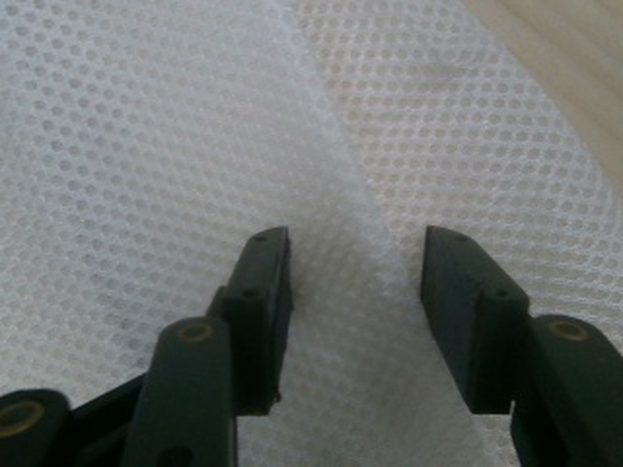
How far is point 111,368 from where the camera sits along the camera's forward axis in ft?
0.325

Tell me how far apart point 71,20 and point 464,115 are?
116 mm

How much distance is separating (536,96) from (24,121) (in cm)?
13.7

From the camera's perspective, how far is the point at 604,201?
124 mm

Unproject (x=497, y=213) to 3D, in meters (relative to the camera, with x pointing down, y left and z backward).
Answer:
(-0.005, -0.050, -0.112)

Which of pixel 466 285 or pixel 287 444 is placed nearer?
pixel 466 285

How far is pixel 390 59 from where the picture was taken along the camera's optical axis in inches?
4.92

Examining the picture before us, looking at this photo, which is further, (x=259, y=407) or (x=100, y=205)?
(x=100, y=205)

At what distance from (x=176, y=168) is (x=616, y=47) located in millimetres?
144

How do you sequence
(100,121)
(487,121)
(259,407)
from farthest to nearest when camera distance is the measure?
(487,121), (100,121), (259,407)

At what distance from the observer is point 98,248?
3.97 inches

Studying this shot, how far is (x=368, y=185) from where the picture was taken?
9.7cm

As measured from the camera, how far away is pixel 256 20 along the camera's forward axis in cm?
11.9

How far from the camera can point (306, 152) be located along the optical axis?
0.098 metres

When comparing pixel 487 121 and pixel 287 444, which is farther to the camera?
pixel 487 121

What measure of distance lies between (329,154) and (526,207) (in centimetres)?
6.2

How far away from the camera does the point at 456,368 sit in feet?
0.264

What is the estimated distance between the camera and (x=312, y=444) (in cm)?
10.0

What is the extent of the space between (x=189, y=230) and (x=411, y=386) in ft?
0.211

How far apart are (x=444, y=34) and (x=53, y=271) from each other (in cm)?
12.4

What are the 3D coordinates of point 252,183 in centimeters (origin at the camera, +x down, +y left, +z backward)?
(-1.2, 1.4, -10.0)

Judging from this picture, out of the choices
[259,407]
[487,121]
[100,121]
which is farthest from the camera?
[487,121]

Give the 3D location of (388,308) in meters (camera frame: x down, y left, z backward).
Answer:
(0.018, -0.019, -0.102)
